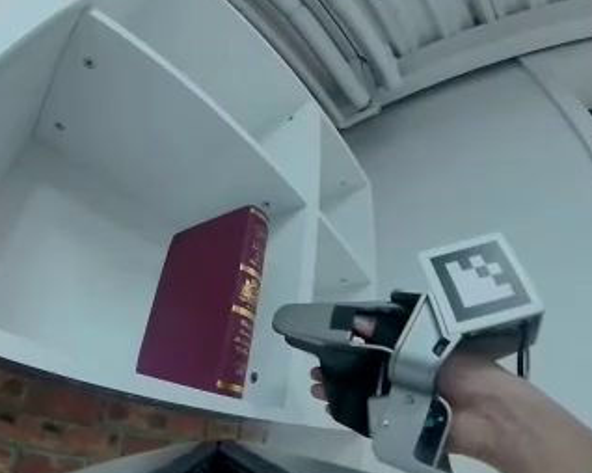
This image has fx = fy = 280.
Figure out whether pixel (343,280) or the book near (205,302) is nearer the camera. book near (205,302)
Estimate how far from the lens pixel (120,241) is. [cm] 40.7
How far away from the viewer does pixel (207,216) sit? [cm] 49.9
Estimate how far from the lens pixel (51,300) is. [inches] 11.2
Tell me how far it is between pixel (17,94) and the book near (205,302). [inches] 11.7
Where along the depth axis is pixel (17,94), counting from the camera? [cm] 18.5
